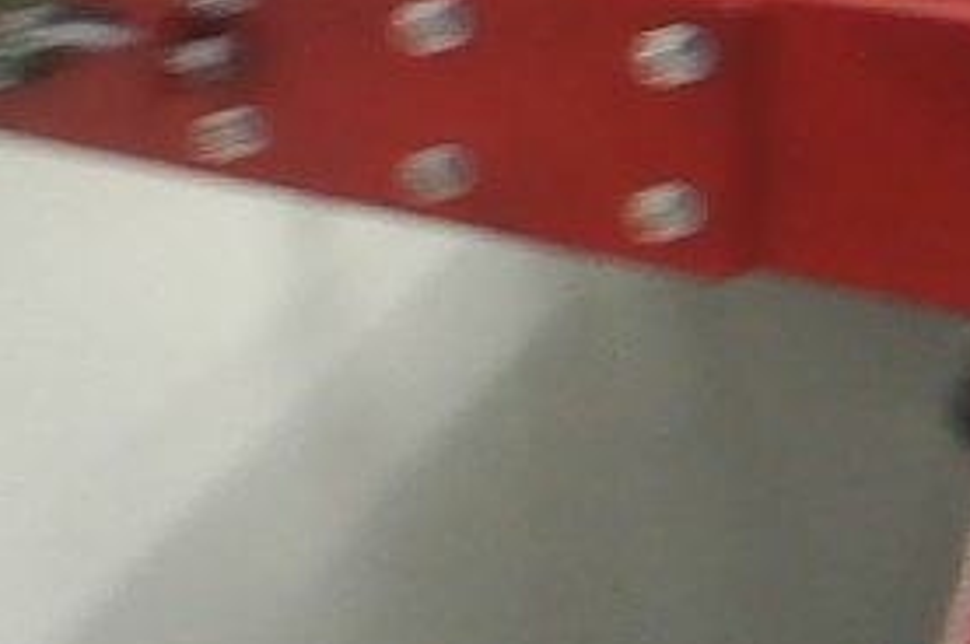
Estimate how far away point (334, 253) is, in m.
1.94
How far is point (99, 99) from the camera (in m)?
0.66
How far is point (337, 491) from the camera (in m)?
1.56
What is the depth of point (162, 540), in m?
1.51
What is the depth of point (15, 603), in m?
1.44
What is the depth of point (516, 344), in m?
1.80
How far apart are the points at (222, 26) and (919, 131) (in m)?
0.25
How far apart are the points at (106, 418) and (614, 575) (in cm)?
54.6
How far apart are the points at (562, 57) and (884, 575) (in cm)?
100.0
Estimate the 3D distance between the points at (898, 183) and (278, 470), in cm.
116.6
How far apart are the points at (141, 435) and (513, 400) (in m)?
0.36
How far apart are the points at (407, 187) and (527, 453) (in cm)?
104.1
